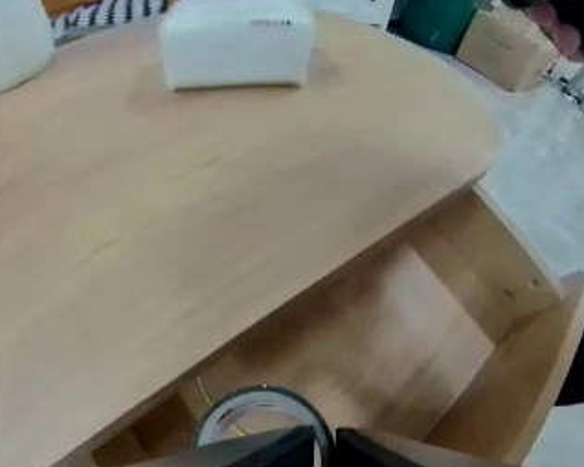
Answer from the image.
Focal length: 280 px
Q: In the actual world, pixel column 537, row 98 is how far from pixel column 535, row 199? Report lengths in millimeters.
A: They're about 1803 mm apart.
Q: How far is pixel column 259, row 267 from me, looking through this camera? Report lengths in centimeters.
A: Roughly 10.8 cm.
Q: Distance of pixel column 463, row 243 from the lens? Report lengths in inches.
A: It's 9.7 in away.
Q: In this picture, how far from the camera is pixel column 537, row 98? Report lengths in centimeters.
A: Its depth is about 195.0 cm.
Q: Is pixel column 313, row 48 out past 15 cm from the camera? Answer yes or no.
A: Yes
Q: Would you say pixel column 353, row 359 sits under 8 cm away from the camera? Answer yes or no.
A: No
